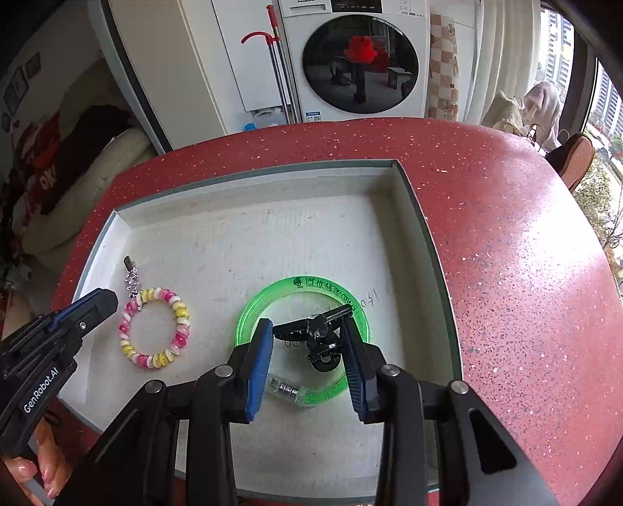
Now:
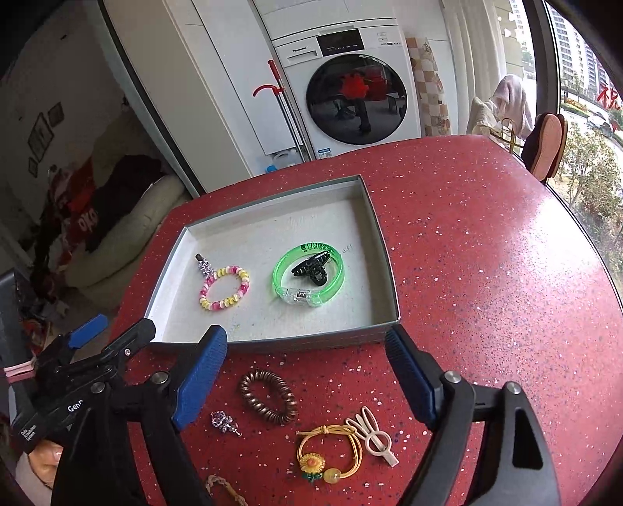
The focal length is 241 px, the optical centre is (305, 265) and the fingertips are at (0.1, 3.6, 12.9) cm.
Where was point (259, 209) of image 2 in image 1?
[225, 190]
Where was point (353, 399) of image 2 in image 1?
out of view
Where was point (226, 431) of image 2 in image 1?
out of view
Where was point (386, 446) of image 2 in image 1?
out of view
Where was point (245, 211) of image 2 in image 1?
[203, 192]
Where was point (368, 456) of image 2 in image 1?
out of view
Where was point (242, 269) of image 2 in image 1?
[179, 301]
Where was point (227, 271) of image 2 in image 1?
[156, 296]
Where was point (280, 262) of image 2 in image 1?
[252, 304]
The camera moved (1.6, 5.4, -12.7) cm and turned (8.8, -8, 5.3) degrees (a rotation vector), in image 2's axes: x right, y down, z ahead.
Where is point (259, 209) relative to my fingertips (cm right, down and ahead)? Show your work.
Match in image 1: (225, 190)
Lens distortion: small
With the camera's turn undone = (225, 190) rotated by (-8.8, 8, -5.3) degrees = (258, 237)
Disparity in y = 237 - 209 = 28 px
Pixels from centre = 237 - 265 = -28 px
Depth = (focal length × move down - pixels from centre × move ahead) / disparity = (241 × 5.4 - (-28) × (-12.7)) / 28 = (1301.4 - 355.6) / 28 = 945.8 / 28 = 33.8 cm
Right of the camera ≈ -6.6 cm
Down from the camera ≈ -8.2 cm
From the fingertips = (right, down, depth) - fingertips = (-6.6, -8.2, 33.8) - (0.1, 3.6, 12.9) = (-6.7, -11.8, 20.9) cm
Between the fingers? no
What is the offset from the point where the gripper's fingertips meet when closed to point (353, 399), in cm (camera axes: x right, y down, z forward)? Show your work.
Match in image 1: out of view, so can't triangulate
Depth by eye ≈ 16.7 cm
Right of the camera ≈ 3.8 cm
Down from the camera ≈ 10.6 cm
From the fingertips = (right, down, depth) - fingertips = (3.8, 10.6, 16.7) - (0.1, 3.6, 12.9) = (3.7, 7.0, 3.8) cm
Between the fingers? no
